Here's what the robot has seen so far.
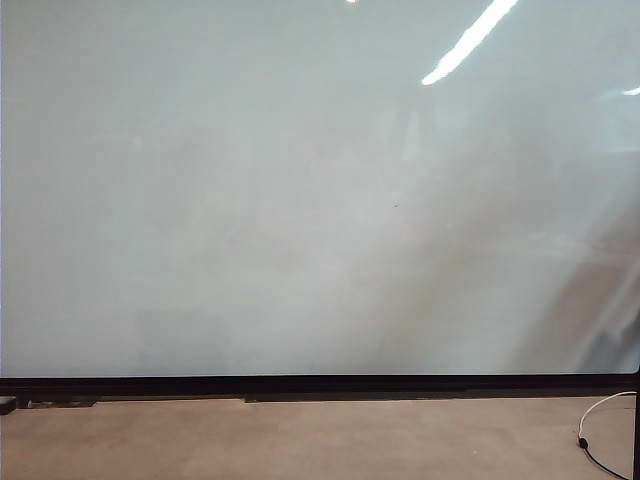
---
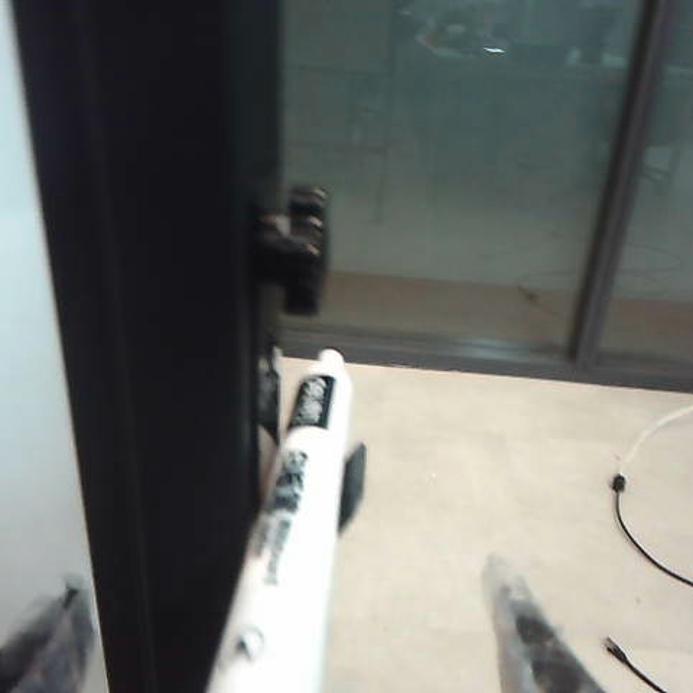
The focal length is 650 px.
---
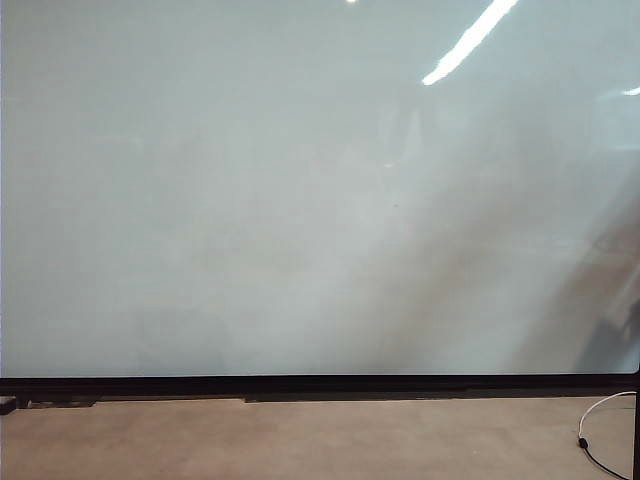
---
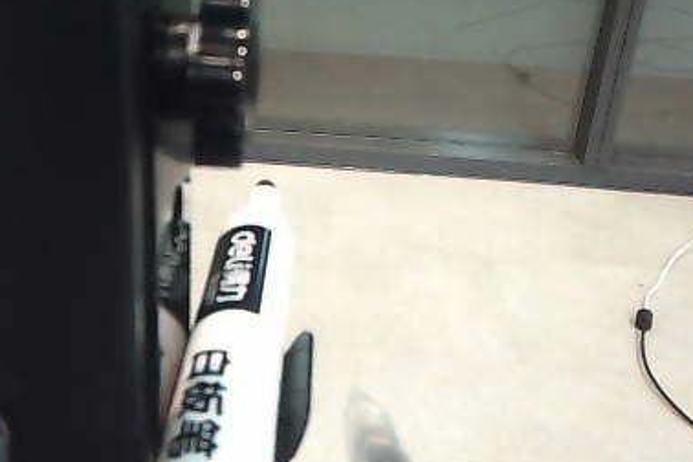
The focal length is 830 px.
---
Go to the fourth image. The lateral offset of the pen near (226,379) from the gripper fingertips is 0.4 centimetres right.
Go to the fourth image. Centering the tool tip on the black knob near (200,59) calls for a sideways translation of 0.3 centimetres right.
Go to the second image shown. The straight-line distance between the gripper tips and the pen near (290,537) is 1.3 centimetres.
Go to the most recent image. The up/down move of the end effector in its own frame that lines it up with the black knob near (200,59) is 4.2 centimetres up.
